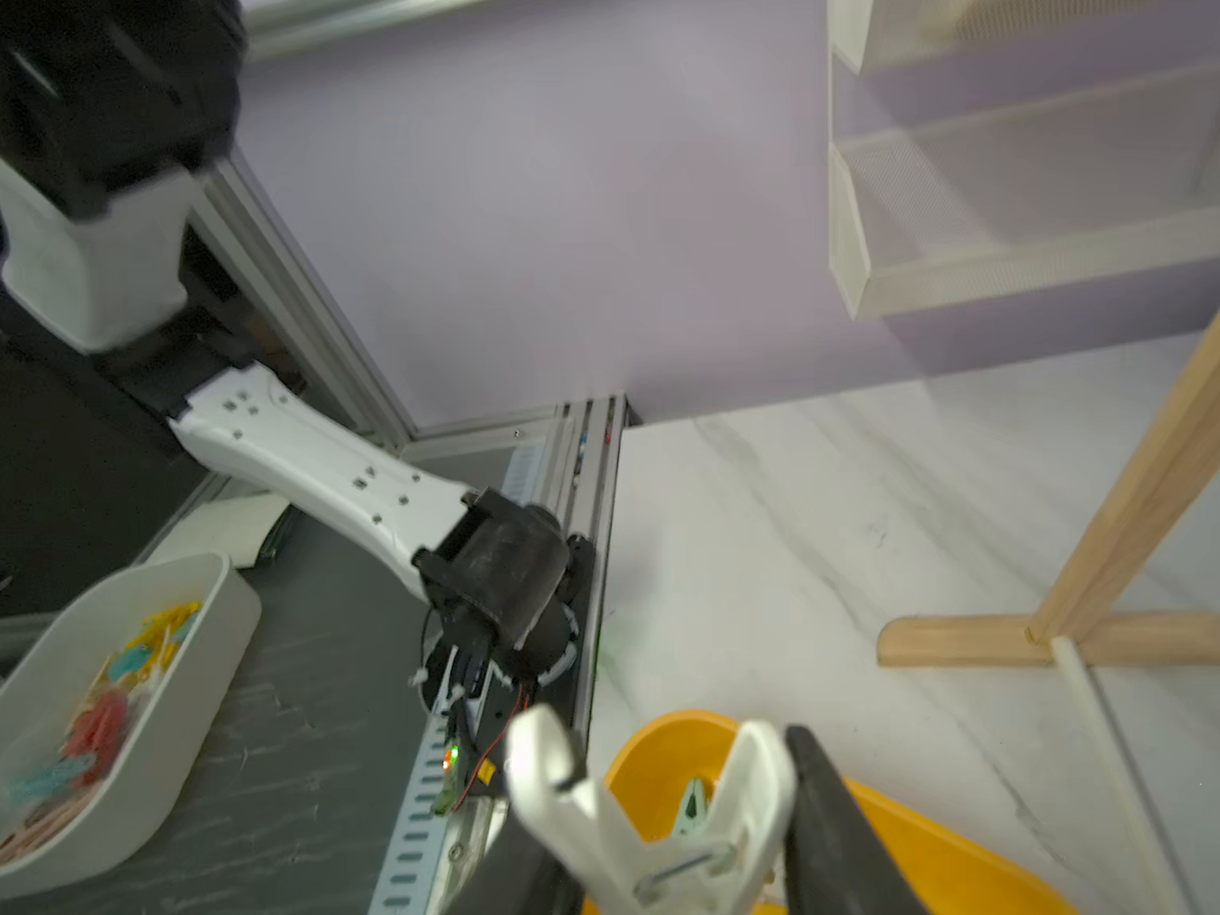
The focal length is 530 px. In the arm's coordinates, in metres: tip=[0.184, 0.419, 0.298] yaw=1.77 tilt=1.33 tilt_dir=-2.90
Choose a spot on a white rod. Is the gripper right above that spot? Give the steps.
White rod: at (1150, 844)
Going straight down, the gripper lands: below the picture
Error right in the picture ≈ 0.211 m
Error up in the picture ≈ 0.052 m
Picture right, in the arm's axes = (cos(yaw), sin(yaw)) = (cos(1.77), sin(1.77)) = (-0.198, 0.980)
Picture up, in the arm's axes = (-sin(yaw), cos(yaw)) = (-0.980, -0.198)
Move = error right × picture right + error up × picture up = 0.211 × (-0.198, 0.980) + 0.052 × (-0.980, -0.198) = (-0.093, 0.196) m
New position = tip + move = (0.184, 0.419) + (-0.093, 0.196) = (0.091, 0.615) m
Length of the move = √((-0.093)² + 0.196²) = 0.217 m
Lined up (within 0.02 m)? 0.217 ≥ 0.02, so no
